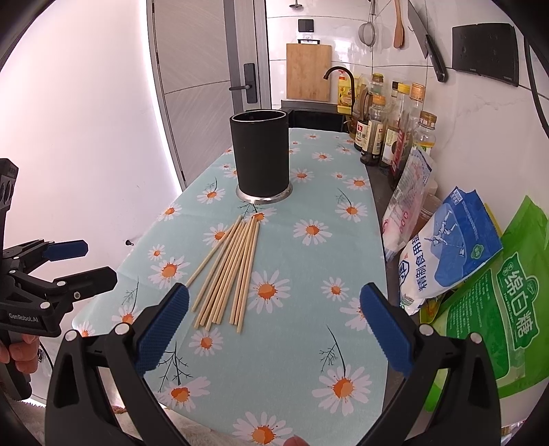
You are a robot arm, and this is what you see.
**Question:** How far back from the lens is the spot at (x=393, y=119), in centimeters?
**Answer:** 39.9 centimeters

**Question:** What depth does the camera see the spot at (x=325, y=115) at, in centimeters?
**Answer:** 104.1 centimeters

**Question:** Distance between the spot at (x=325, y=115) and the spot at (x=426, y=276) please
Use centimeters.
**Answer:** 109.7 centimeters

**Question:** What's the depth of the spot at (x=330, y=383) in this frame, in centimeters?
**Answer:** 17.4 centimeters

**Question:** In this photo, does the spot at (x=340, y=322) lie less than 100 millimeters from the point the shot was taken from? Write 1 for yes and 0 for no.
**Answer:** 0

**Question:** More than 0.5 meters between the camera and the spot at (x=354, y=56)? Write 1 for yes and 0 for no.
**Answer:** 1

